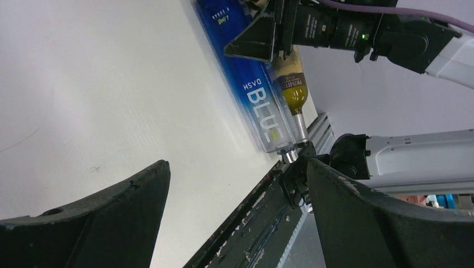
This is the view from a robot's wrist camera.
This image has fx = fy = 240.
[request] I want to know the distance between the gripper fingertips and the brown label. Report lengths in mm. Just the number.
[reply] 370
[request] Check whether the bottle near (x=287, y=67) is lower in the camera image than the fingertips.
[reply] no
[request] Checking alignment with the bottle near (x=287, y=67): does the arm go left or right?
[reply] right
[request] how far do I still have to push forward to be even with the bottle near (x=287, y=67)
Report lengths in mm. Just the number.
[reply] 327
